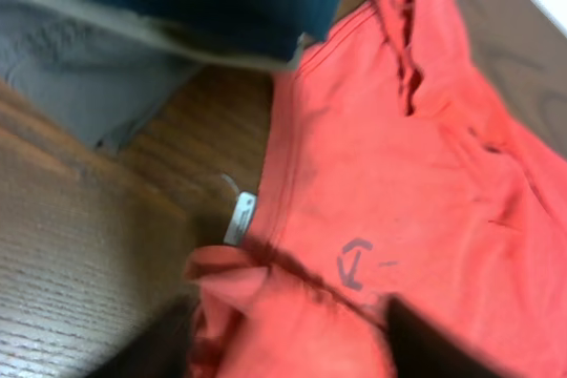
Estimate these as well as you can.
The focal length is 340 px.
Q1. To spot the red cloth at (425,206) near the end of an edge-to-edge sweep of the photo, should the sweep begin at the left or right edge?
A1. left

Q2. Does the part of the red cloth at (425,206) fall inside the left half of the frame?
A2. no

